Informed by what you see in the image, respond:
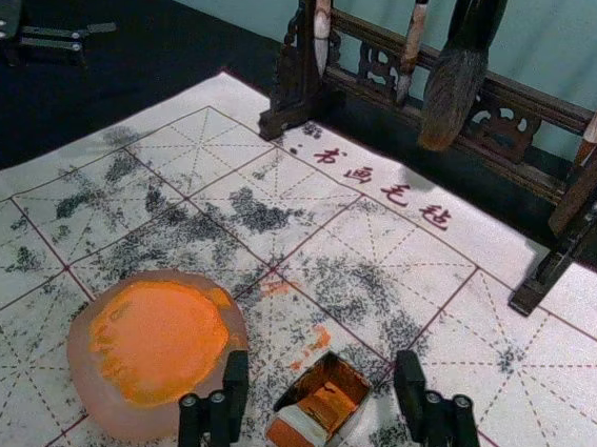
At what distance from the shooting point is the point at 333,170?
13.81 inches

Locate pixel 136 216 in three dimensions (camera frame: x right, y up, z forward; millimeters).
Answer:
(-123, 5, 316)

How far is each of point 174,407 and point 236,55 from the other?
0.42 metres

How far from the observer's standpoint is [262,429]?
0.688 feet

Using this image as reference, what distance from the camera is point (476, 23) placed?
0.722ft

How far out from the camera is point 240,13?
551 mm

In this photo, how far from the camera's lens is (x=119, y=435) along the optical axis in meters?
0.20

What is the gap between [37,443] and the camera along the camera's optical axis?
206 millimetres

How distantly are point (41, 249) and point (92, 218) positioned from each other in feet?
0.13

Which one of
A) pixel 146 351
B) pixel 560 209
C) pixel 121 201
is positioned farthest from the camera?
pixel 121 201

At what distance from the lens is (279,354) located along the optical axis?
0.778ft

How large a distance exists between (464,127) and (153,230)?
9.10 inches

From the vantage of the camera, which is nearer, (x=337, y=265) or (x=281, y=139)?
(x=337, y=265)

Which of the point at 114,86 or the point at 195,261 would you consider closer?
the point at 195,261

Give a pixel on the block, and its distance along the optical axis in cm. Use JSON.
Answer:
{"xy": [320, 403], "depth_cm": 20.6}

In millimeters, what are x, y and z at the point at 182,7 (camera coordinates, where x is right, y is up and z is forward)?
(-169, 315, 611)

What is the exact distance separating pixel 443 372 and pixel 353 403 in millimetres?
59

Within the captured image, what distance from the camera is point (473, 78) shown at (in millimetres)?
236
